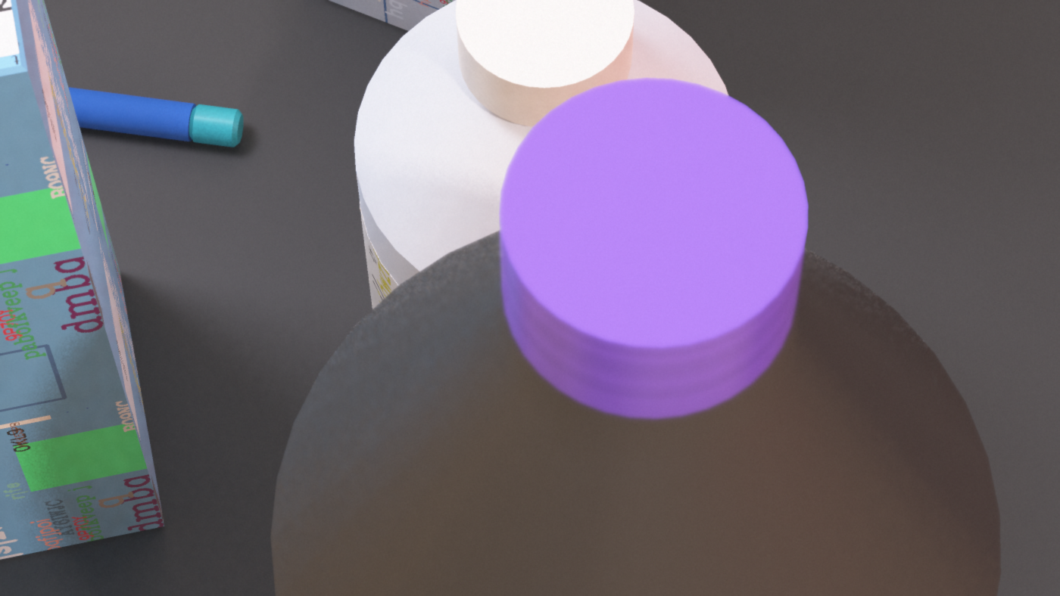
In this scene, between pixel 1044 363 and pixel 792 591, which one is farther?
pixel 1044 363

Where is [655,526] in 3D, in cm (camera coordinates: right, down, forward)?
(1.3, 2.4, 31.0)

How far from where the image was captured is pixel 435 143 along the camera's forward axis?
520 mm

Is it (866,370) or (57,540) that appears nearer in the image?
(866,370)

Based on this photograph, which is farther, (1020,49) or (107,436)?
(1020,49)

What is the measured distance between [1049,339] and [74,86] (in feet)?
0.723

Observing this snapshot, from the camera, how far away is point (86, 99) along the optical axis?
0.650 metres

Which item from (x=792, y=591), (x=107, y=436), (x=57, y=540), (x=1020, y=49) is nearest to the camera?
(x=792, y=591)

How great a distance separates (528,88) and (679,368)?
212 millimetres

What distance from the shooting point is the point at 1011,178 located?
64.8cm

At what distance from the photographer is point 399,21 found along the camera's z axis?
2.180 feet

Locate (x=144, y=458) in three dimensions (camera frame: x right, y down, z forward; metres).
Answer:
(-0.075, 0.031, 0.582)

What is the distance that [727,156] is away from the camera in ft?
0.961

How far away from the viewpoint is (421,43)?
0.537 metres

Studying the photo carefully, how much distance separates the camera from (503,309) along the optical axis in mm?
304

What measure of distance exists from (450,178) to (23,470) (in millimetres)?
114

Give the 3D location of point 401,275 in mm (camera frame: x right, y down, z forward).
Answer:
(-23, -4, 537)

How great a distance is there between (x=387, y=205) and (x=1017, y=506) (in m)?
0.162

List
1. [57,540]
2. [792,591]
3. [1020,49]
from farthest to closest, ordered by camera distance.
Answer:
1. [1020,49]
2. [57,540]
3. [792,591]

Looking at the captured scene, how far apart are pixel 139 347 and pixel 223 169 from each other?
4.6 centimetres

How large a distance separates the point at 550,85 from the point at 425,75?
3.9cm

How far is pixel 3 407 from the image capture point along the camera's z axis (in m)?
0.550

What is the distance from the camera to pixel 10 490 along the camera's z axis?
1.907 feet
